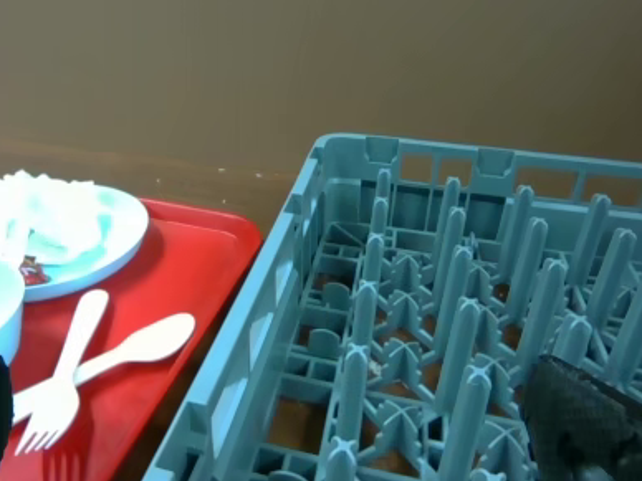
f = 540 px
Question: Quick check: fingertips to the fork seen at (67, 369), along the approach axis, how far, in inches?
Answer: Around 7.0 in forward.

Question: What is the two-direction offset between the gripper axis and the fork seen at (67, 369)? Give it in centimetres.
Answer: The gripper should go 12.5 cm left and 16.9 cm down.

